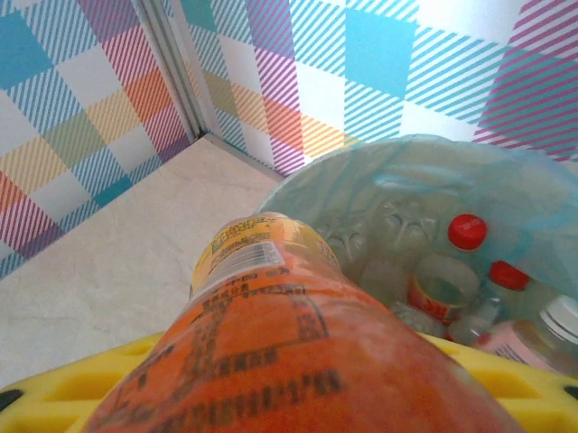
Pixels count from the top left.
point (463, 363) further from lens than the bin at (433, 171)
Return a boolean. false
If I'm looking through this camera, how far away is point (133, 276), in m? around 0.614m
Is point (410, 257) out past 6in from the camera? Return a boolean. true
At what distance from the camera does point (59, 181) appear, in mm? around 698mm
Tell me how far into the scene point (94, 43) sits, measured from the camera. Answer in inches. around 24.5in
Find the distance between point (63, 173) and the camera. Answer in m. around 0.696m
